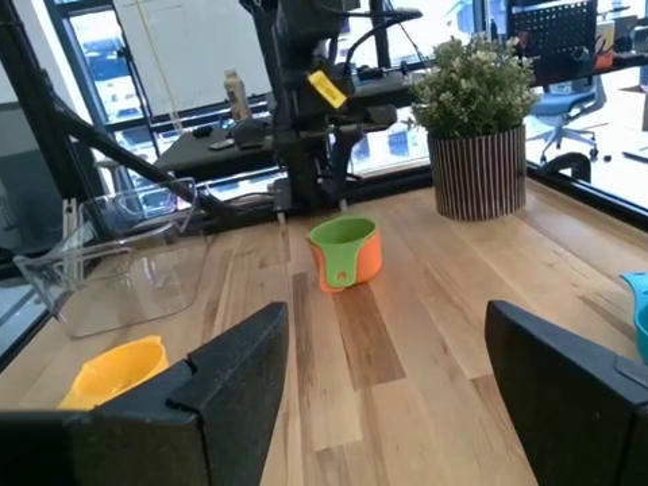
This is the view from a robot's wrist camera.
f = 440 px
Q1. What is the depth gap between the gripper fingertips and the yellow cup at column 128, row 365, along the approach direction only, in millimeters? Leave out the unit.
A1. 225

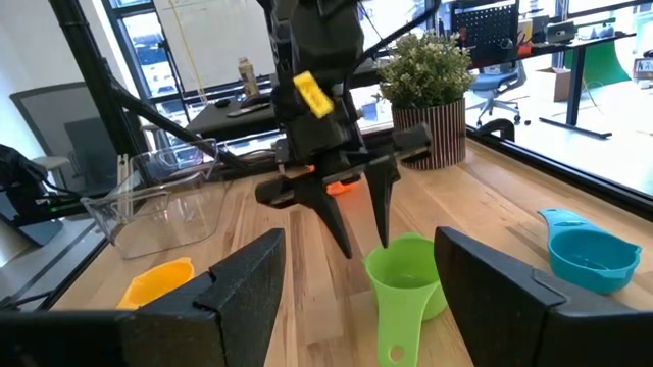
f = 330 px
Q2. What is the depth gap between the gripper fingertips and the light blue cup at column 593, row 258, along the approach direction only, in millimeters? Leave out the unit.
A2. 173

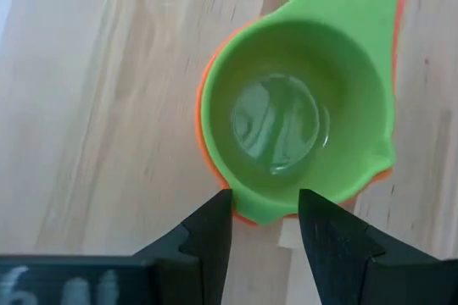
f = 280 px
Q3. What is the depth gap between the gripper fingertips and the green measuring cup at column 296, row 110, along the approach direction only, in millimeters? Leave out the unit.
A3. 54

